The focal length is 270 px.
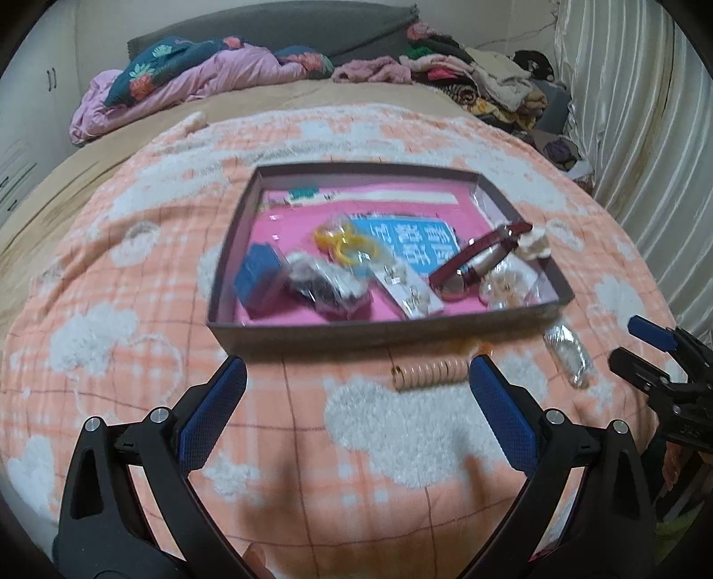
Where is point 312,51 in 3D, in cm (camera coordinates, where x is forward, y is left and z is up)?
(106.9, 23.4, 124.4)

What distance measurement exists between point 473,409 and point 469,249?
12.7 centimetres

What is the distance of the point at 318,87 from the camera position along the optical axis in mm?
942

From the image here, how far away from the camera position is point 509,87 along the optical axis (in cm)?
116.3

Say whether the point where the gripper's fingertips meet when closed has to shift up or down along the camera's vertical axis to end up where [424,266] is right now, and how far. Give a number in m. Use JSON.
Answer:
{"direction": "up", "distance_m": 0.051}

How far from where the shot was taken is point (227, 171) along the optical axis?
36.1 centimetres

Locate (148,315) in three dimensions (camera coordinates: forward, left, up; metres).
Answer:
(0.194, 0.186, -0.028)

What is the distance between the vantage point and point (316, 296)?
19.8 cm

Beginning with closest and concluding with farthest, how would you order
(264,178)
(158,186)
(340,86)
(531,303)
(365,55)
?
(531,303) → (264,178) → (158,186) → (340,86) → (365,55)

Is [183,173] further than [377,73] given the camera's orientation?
No

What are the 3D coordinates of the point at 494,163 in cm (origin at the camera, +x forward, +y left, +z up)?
(48.2, -29.1, 25.2)

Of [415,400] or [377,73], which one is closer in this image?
[415,400]

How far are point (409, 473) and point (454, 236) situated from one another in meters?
0.238

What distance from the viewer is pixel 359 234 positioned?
251mm

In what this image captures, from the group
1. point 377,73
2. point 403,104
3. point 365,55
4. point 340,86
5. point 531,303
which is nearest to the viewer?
point 531,303

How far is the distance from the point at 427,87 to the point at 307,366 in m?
1.682

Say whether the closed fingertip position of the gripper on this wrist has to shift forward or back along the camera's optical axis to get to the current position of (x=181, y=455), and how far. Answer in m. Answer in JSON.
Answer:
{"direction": "back", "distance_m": 0.077}

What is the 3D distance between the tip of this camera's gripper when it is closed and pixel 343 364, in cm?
6.2

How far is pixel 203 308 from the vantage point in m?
0.207

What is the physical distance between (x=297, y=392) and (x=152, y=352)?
0.405 feet

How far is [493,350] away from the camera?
0.672ft

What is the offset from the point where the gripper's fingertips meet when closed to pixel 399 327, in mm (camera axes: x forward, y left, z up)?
(44, -29, 6)

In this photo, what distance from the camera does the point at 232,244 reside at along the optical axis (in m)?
0.219

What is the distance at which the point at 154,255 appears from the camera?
243 mm

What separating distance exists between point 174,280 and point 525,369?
1.081ft

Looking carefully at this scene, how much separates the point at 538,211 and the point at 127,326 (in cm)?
55.3

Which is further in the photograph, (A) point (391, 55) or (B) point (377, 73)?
(A) point (391, 55)
